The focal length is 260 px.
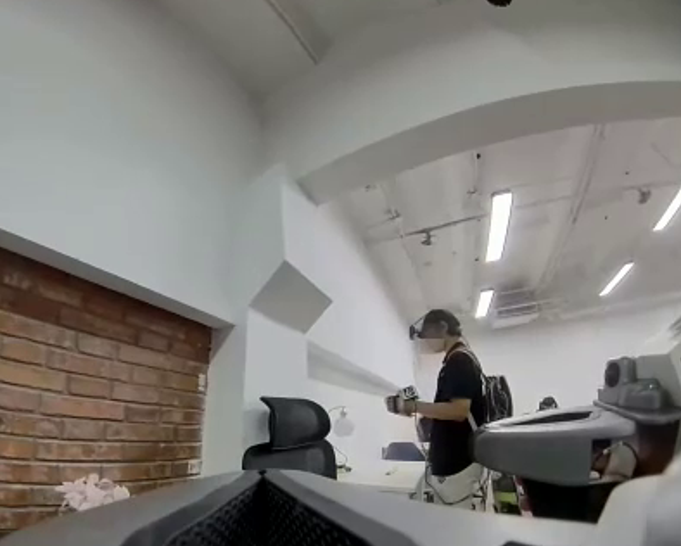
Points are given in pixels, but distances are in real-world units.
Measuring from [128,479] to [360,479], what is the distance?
1153 mm

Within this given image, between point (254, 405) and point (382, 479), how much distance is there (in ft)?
2.996

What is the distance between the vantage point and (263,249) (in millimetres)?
956

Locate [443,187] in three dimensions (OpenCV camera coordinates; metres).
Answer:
(1.071, -0.893, 2.806)

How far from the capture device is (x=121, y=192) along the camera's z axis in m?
0.581

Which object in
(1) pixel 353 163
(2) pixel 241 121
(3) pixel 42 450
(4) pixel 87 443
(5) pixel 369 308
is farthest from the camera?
(5) pixel 369 308

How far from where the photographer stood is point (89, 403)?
15.74 inches

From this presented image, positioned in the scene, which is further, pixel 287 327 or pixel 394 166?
pixel 394 166

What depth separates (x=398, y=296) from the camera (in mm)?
4611

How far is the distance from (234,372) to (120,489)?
1.704 feet

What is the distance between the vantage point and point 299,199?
1211mm

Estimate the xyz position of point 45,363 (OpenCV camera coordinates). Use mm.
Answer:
(-687, 178, 336)

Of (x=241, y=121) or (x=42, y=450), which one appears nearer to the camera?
(x=42, y=450)

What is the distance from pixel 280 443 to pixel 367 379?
1.957 m

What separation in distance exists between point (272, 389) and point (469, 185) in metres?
2.872

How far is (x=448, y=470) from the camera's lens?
41.49 inches

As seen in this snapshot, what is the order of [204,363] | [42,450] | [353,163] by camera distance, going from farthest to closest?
[353,163]
[204,363]
[42,450]

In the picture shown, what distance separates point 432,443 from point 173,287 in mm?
1394

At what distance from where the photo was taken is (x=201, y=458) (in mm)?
654

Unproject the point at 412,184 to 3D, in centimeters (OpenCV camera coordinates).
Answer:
(72.8, -89.2, 273.3)

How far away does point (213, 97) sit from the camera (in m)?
1.204

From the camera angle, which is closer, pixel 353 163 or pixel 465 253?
pixel 353 163

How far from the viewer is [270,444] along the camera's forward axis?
22.76 inches
